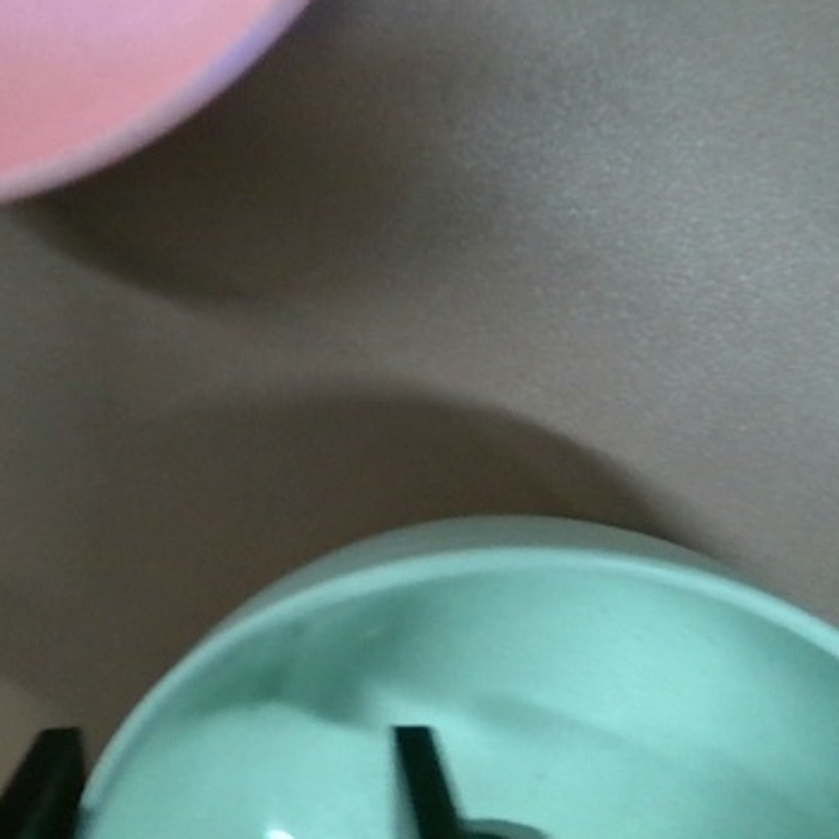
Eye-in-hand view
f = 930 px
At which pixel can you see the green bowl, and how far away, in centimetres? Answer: (558, 811), 18.1 centimetres
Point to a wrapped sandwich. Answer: The camera can't see the wrapped sandwich from here.
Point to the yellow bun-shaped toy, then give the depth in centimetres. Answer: This image doesn't seem to have a yellow bun-shaped toy in it.
